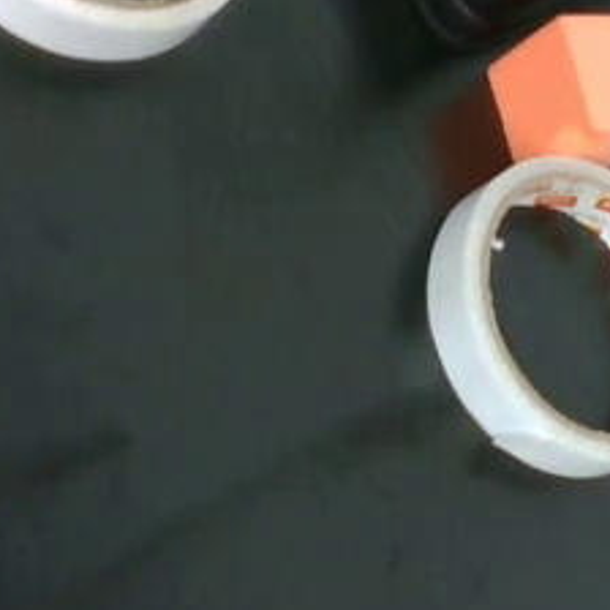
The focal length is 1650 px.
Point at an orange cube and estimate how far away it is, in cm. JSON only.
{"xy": [584, 88], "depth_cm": 47.6}
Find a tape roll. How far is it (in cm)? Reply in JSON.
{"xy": [58, 17], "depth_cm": 40.2}
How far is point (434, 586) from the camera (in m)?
0.44
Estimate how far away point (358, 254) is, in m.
0.45
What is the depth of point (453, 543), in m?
0.45
